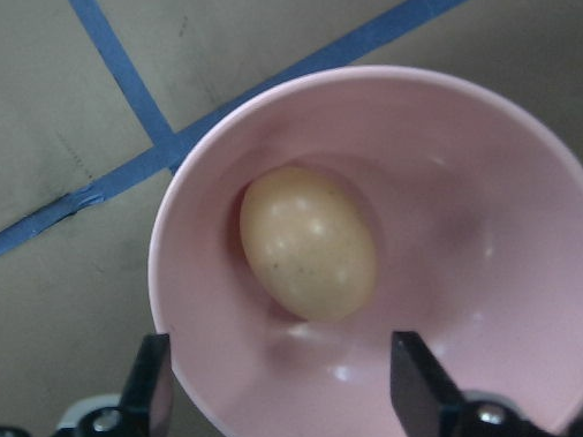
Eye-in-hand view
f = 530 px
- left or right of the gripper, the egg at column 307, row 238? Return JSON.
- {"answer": "right"}
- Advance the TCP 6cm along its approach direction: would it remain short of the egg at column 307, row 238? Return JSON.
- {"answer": false}
